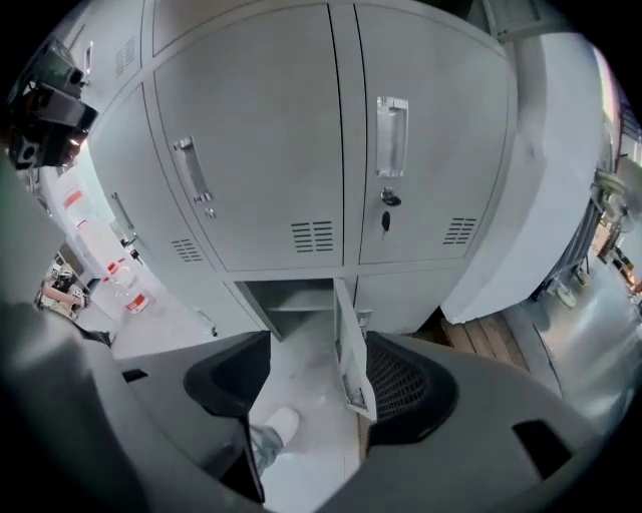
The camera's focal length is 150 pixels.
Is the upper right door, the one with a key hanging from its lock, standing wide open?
No, it's closed

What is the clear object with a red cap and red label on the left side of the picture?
A plastic bottle

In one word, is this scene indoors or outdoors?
Indoors

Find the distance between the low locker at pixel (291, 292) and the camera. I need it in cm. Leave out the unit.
55.6

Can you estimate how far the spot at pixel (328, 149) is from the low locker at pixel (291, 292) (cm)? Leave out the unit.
48.6

